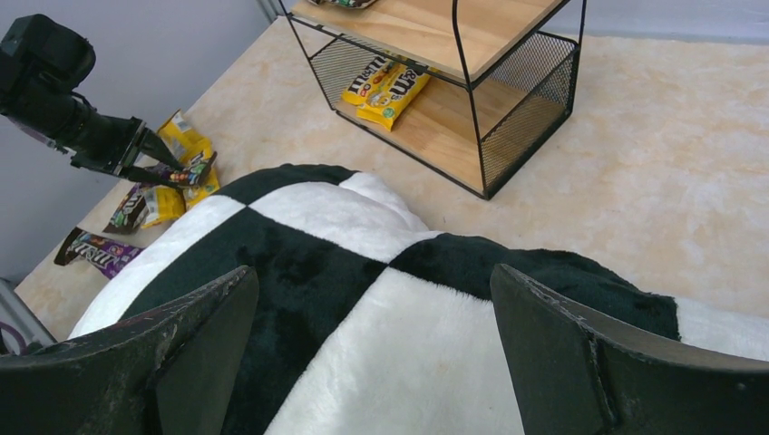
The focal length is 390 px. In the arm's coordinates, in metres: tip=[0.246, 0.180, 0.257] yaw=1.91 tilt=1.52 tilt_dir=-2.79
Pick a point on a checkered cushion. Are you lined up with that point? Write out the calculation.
Checkered cushion: at (363, 362)
Where the gripper would land, going straight down: (412, 334)
Offset right in the image ≈ -0.026 m
Offset up in the image ≈ -0.013 m
Image right, in the arm's axes = (cos(yaw), sin(yaw)) = (cos(1.91), sin(1.91)) = (-0.333, 0.943)
Image up, in the arm's axes = (-sin(yaw), cos(yaw)) = (-0.943, -0.333)
Move = offset right * image right + offset up * image up = -0.026 * (-0.333, 0.943) + (-0.013) * (-0.943, -0.333) = (0.021, -0.020) m
Goal = tip + move = (0.246, 0.180) + (0.021, -0.020) = (0.267, 0.160) m
Distance to move = sqrt(0.021^2 + (-0.020)^2) = 0.029 m
Lined up (within 0.02 m)? 0.029 >= 0.02, so no
